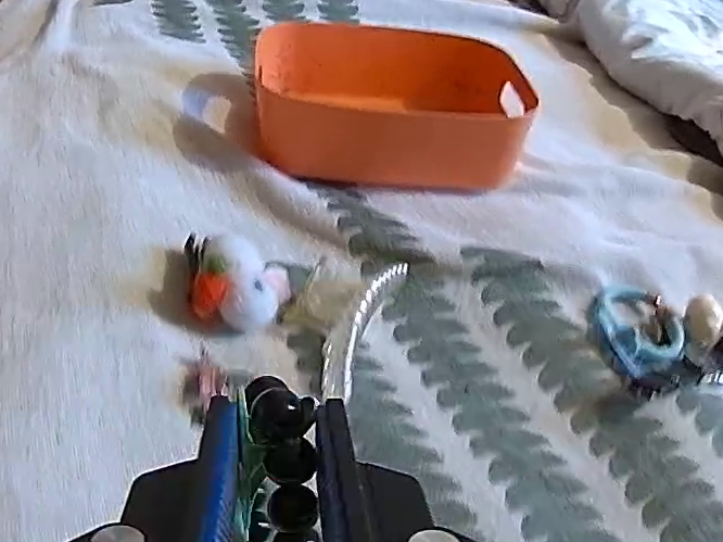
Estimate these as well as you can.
Does the orange basket have a width larger than 8 cm?
=> Yes.
